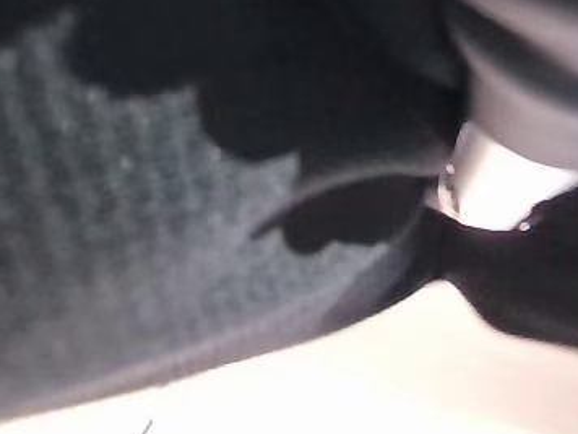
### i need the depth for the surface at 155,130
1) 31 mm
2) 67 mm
2)

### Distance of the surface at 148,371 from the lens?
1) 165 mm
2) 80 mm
2)

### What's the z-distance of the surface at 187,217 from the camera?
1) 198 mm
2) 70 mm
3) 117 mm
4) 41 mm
2)

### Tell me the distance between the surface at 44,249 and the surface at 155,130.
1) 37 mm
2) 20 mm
2)

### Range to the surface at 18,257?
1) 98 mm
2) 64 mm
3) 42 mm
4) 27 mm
2)

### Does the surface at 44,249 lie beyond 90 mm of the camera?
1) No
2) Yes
1)

